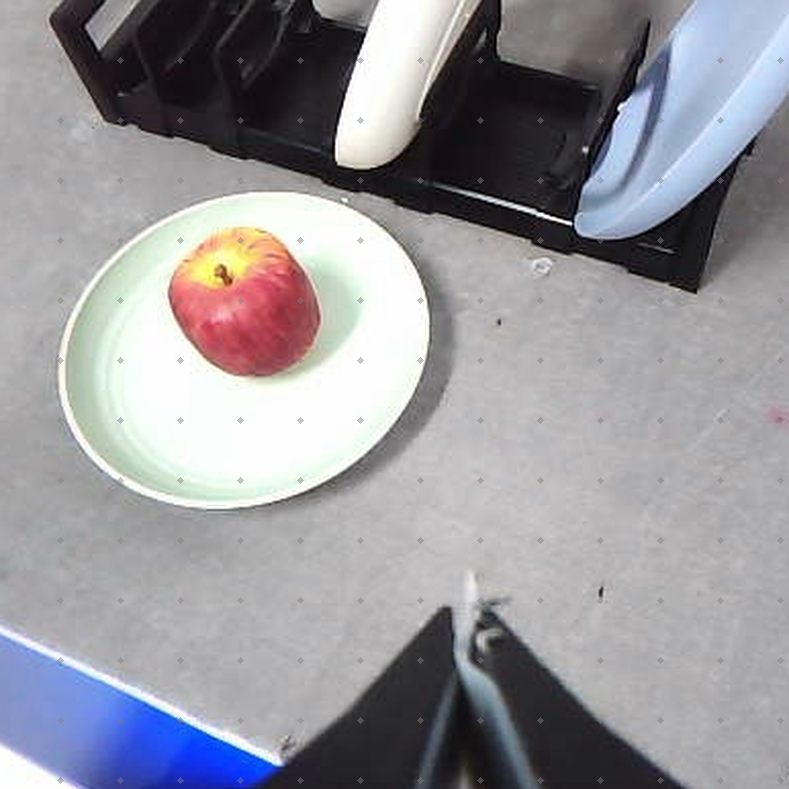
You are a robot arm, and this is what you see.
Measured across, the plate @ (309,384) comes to 20.0cm.
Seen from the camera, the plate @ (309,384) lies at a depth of 50.3cm.
